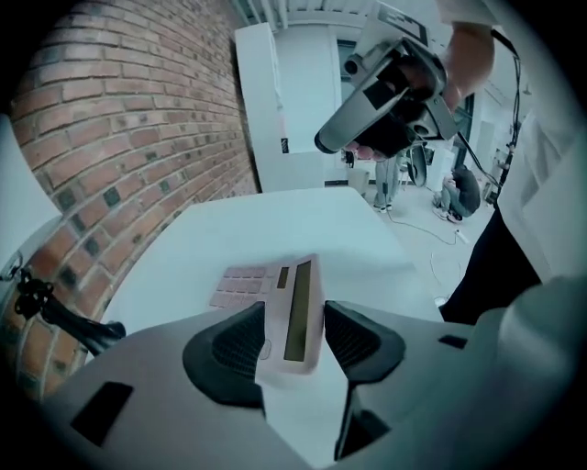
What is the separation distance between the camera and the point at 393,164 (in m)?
1.275

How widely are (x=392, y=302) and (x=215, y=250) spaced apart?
311 mm

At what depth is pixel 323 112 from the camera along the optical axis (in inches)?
62.05

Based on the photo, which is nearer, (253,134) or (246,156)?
(253,134)

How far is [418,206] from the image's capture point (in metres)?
1.679

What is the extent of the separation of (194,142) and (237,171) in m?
0.426

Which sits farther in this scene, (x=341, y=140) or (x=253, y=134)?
(x=253, y=134)

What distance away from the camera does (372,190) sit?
2.118m

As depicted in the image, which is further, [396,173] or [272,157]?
[396,173]

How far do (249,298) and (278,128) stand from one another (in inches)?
47.42

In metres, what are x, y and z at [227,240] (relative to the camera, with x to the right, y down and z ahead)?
(-0.143, 0.012, 0.277)

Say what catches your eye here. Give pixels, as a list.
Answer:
- calculator (276, 298)

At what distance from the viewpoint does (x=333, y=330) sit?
0.079 meters

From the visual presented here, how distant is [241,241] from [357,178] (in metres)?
1.983

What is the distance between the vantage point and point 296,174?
3.950 feet

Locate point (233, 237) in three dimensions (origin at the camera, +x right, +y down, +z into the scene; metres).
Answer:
(-0.133, 0.006, 0.282)

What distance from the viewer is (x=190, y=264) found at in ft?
0.751

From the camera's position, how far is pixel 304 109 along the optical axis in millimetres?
1550
